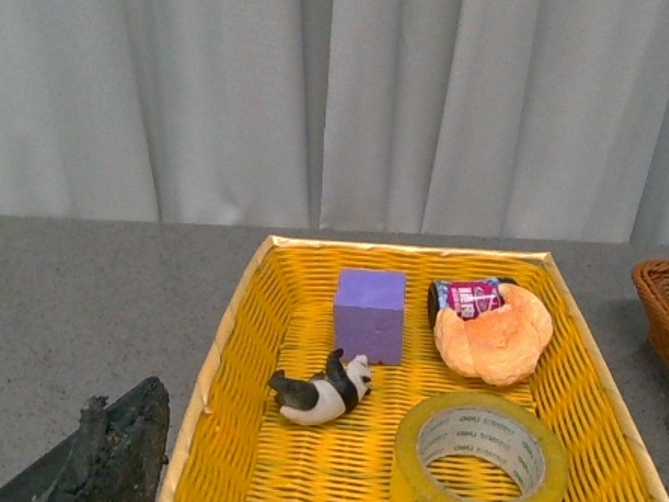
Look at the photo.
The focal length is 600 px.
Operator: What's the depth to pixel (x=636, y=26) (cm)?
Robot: 61.3 centimetres.
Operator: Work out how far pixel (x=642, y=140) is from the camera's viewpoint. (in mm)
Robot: 680 millimetres.
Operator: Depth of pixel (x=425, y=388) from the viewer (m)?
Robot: 0.486 metres.
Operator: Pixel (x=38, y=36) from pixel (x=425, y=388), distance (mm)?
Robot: 535 millimetres.
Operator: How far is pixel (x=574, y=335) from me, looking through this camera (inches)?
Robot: 18.5 inches.
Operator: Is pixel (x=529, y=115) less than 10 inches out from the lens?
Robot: Nope.
